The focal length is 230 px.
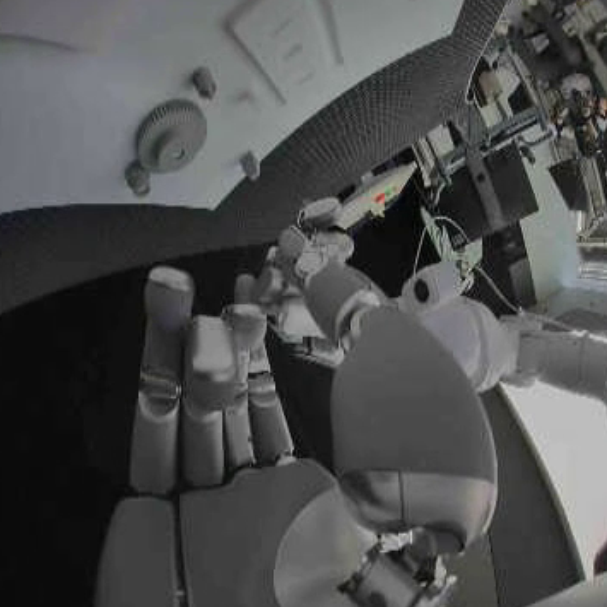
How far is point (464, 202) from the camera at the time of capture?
968 mm

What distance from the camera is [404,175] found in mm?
1236

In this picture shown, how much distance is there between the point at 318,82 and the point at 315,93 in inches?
0.58

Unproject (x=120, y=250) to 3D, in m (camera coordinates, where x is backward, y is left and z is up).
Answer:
(-0.246, 0.241, 0.062)

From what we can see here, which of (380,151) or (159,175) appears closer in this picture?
(159,175)

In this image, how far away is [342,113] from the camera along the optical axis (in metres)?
0.289

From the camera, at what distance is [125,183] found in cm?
16.5

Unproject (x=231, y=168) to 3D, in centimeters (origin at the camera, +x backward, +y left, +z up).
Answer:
(-26.5, 8.8, 13.7)

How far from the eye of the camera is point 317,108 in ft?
0.808

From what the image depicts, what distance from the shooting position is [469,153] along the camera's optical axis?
0.883 m

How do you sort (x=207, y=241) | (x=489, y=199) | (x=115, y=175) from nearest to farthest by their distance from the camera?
(x=115, y=175) → (x=207, y=241) → (x=489, y=199)

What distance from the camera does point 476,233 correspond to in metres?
0.930

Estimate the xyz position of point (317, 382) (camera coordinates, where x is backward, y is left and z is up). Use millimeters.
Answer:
(-1407, -87, -394)

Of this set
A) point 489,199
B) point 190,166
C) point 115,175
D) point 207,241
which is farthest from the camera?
point 489,199

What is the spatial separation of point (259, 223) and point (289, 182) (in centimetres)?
13.6

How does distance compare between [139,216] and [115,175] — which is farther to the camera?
[139,216]

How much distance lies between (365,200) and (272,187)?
44.61 inches

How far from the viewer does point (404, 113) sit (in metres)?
0.366

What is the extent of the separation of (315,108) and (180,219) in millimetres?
217

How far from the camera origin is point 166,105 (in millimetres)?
131

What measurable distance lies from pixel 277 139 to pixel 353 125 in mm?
148

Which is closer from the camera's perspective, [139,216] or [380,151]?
[139,216]

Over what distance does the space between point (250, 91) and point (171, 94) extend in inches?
2.80
